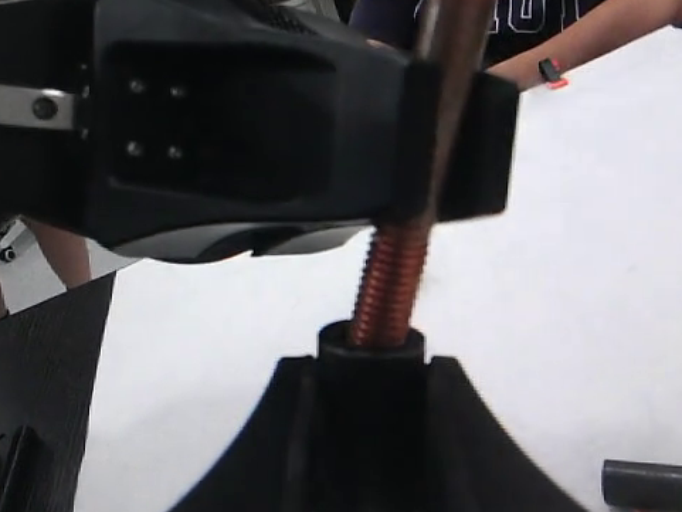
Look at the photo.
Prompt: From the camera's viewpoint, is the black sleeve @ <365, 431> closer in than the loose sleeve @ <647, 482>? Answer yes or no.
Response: yes

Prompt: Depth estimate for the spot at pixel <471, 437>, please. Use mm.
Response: About 90 mm.

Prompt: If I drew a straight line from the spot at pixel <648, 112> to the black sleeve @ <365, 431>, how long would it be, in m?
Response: About 0.553 m, straight-line.

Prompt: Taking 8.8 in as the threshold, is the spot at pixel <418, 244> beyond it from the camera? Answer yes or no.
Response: no

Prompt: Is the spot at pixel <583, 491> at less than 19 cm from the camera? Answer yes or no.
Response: no

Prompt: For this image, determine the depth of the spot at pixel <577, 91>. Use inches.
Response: 26.1 in from the camera.

